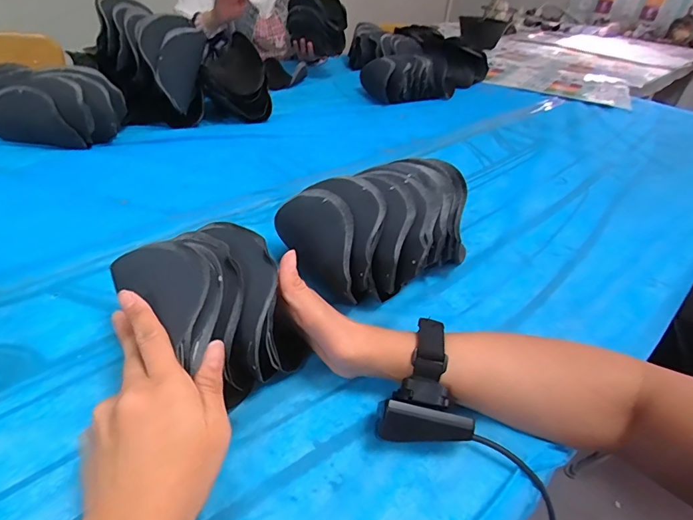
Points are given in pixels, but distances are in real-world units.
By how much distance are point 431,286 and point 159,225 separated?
36.4 centimetres

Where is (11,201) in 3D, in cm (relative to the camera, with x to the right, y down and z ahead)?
(-44.8, -7.9, 56.0)

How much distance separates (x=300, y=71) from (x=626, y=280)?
0.975 meters

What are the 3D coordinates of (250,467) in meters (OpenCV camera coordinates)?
(-0.071, 0.153, 0.308)

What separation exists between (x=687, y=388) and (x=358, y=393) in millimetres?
247

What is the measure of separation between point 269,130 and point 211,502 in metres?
0.713

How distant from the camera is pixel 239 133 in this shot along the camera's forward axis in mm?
836

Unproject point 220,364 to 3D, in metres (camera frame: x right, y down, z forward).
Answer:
(-0.086, 0.071, 0.286)

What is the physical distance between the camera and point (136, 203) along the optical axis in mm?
590

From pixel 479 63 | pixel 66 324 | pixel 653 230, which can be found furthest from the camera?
pixel 479 63

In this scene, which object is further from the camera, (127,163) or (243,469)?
(127,163)

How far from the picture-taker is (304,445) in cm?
32.5

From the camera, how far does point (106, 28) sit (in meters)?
0.735

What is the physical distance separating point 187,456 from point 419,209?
0.300 metres

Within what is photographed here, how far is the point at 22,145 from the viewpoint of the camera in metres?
0.701

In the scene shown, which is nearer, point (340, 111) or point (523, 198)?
point (523, 198)

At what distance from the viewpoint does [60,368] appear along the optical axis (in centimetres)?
36.6

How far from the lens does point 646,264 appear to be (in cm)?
55.9

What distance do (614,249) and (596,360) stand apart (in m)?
0.325

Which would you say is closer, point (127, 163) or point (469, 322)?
point (469, 322)

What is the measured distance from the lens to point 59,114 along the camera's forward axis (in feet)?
2.190

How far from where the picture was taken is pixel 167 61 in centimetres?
76.1

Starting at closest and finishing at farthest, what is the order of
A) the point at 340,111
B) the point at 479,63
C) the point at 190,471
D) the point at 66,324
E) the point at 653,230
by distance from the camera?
the point at 190,471
the point at 66,324
the point at 653,230
the point at 340,111
the point at 479,63
